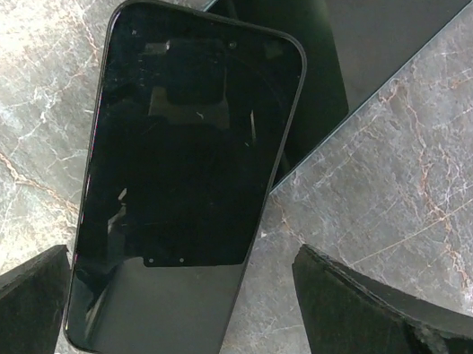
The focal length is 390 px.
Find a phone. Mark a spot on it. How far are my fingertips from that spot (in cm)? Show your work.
Where the fingertips would meet: pixel (181, 252), depth ≈ 15.0 cm
Phone: pixel (202, 73), depth ≈ 13.6 cm
Forward = object depth - fingertip depth = 13.6 - 15.0 = -1.4 cm
Right of the fingertips ≈ 0.7 cm
Down from the fingertips ≈ -6.4 cm
Straight-line distance = √(forward² + right² + down²) = √((-1.4)² + 0.7² + (-6.4)²) = 6.6 cm
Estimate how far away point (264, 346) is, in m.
0.19
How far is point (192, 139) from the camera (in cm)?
14.4
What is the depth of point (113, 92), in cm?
13.8
